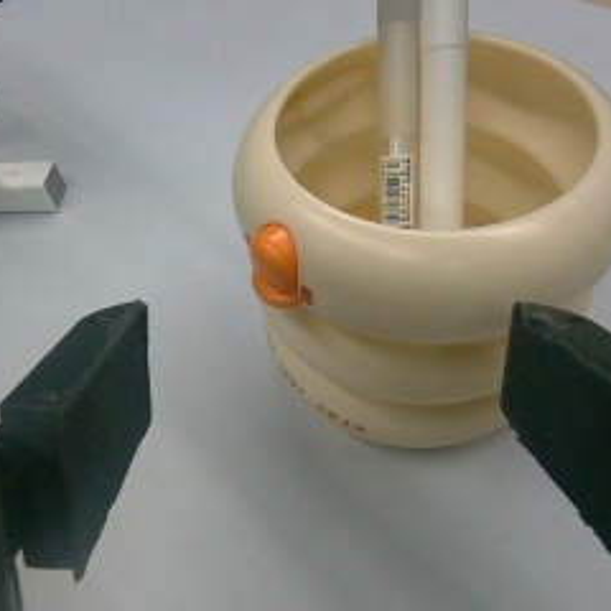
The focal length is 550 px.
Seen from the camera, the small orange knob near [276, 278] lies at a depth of 5 inches.
